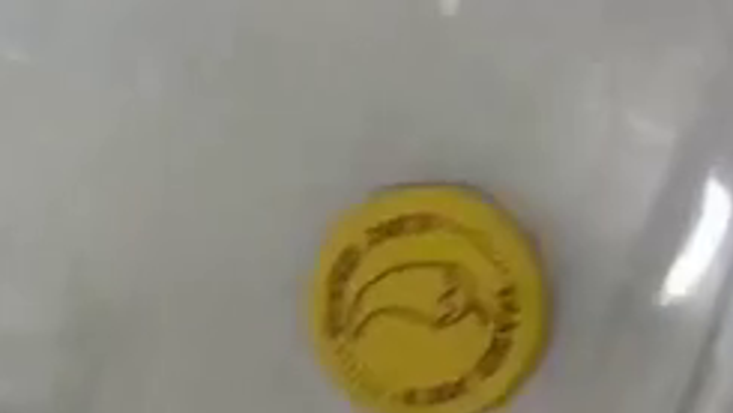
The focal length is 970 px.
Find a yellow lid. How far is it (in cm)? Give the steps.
Position in the image: (426, 294)
Edge pixels: (312, 306), (546, 306)
Apparent size = 546 - 312 = 234 px
Actual size ≈ 4.5 cm
Depth = focal length * actual size / apparent size = 970 * 4.5 / 234 = 18.7 cm
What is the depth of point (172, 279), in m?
0.305
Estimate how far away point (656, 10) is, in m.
0.280
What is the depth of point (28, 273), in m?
0.310
